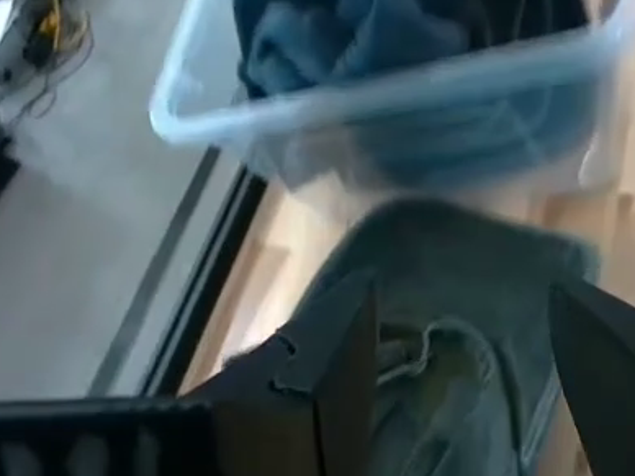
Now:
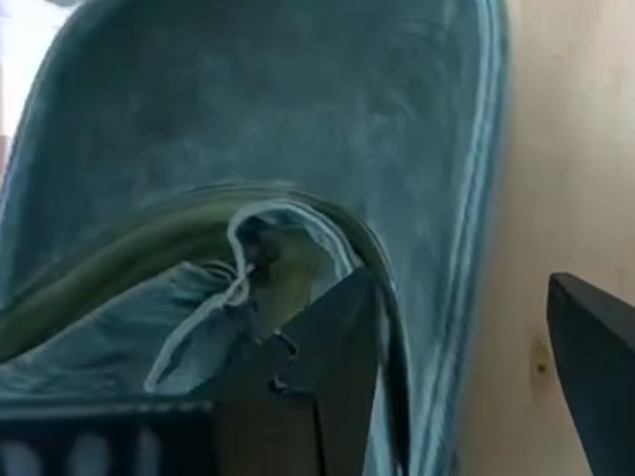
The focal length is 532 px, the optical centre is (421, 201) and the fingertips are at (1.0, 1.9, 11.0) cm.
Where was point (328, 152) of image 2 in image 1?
[484, 308]
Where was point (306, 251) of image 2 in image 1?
[456, 357]
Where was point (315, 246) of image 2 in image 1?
[465, 354]
